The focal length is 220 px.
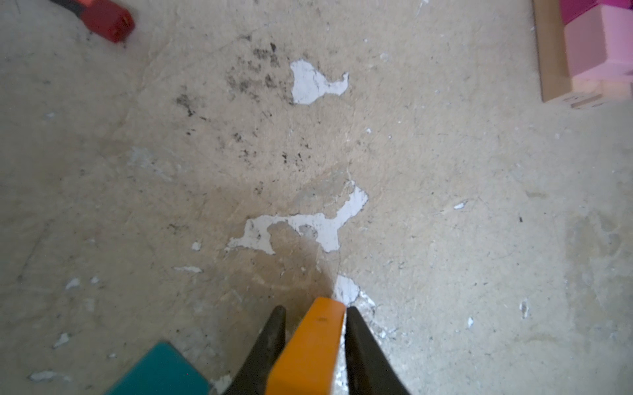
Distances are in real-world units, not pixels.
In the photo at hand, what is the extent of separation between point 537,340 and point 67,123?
0.849 feet

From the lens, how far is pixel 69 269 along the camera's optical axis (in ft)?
0.287

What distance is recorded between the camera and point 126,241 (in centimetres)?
9.2

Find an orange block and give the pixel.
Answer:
[307, 352]

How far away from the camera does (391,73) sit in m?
0.121

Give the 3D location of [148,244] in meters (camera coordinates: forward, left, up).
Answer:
(0.093, 0.070, -0.020)

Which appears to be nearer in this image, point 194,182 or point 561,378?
point 194,182

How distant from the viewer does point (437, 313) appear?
4.67 inches

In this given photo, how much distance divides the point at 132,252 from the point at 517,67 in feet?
0.753

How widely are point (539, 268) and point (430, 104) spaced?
0.114 metres

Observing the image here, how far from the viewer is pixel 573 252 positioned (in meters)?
0.140

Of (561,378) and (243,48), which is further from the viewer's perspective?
(561,378)

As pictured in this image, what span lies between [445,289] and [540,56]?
15.1cm

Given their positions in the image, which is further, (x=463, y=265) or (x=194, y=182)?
(x=463, y=265)

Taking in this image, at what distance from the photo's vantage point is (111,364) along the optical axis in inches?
3.48

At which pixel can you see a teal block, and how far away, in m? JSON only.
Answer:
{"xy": [160, 369], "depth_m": 0.087}

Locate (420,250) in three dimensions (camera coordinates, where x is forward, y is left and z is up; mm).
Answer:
(119, -56, -28)

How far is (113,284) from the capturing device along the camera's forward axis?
0.090 meters

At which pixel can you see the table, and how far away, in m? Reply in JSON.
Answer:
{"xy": [446, 170], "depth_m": 0.124}

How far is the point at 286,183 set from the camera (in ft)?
0.348
